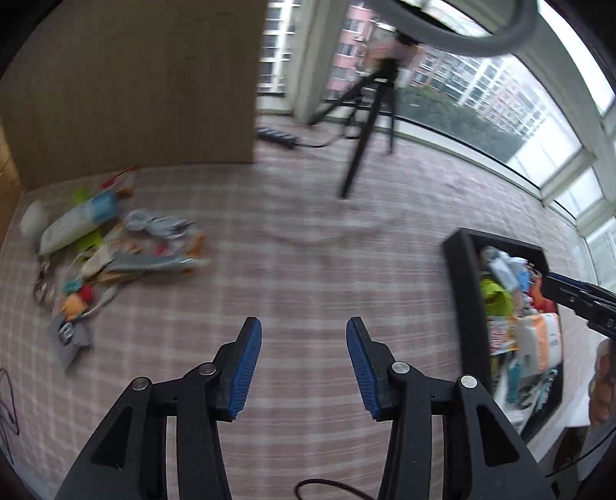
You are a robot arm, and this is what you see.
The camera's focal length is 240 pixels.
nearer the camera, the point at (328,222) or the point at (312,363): The point at (312,363).
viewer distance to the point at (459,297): 10 inches.
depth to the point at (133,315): 8 inches.
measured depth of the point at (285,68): 11 inches.
